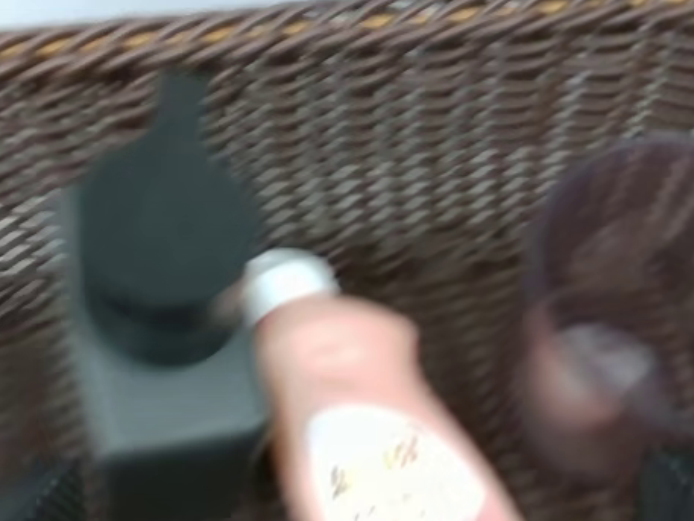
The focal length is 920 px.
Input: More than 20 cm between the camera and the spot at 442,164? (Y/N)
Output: Y
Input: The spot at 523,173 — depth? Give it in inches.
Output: ~13.7 in
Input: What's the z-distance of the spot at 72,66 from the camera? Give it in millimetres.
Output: ~270 mm
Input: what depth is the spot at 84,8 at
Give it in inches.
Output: ~14.7 in
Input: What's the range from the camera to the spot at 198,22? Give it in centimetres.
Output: ~28.0 cm
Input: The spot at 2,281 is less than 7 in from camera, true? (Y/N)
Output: N
